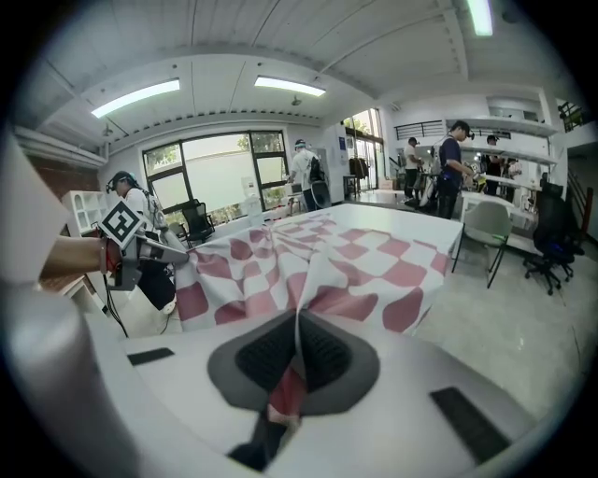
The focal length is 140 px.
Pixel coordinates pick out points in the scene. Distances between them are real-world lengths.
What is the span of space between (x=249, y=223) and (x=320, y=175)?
209.7cm

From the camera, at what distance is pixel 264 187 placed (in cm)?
363.5

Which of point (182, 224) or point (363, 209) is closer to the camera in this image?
point (363, 209)

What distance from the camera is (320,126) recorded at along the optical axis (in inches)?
143.34

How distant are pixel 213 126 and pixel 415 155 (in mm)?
4706

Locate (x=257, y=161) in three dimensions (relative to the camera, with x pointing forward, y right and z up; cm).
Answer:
(331.1, -116.3, 206.0)

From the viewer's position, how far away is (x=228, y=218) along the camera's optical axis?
10.741ft

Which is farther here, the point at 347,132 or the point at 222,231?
the point at 347,132

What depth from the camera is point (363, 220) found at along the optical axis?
1.840 ft

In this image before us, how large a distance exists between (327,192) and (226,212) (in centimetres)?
251.9

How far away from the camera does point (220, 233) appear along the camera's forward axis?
3.02 m

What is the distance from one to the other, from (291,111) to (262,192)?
2303 millimetres

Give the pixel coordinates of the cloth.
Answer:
(307, 251)

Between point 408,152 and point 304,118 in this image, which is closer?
point 408,152

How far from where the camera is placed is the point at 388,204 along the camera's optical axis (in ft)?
10.16

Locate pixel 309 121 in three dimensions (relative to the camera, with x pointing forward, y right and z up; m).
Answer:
(3.340, 0.228, 3.428)

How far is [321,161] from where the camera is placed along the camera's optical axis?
357.2cm

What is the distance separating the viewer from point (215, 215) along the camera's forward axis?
10.147 feet
